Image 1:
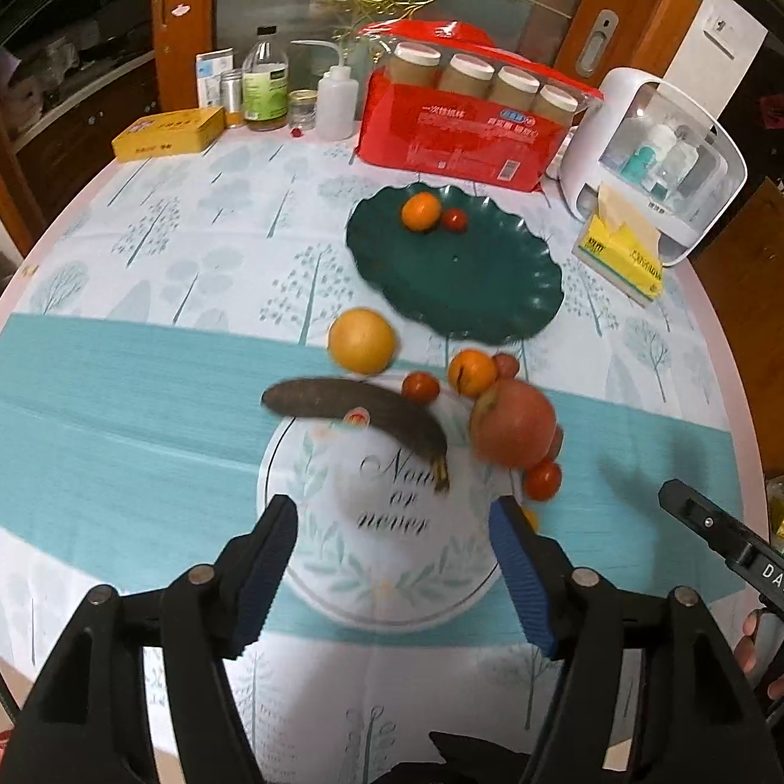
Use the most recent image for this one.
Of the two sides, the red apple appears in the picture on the right.
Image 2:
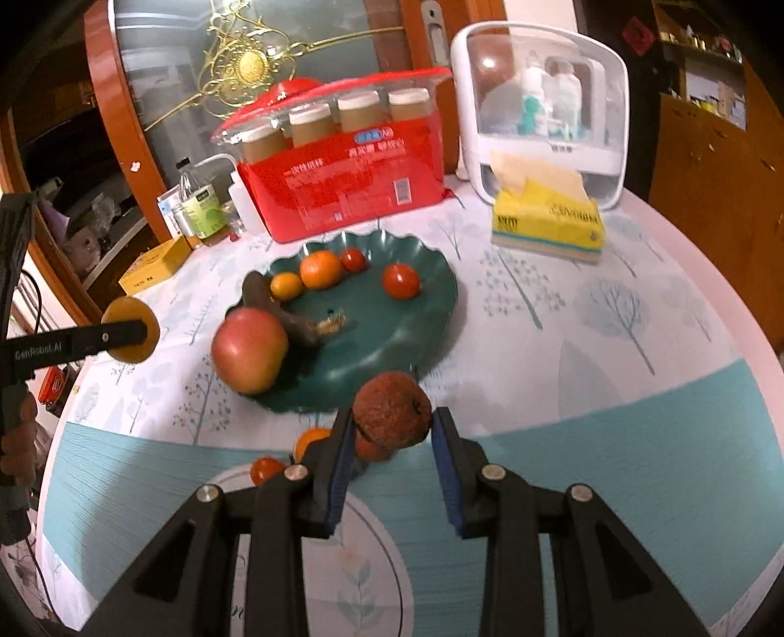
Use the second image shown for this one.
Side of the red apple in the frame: left.
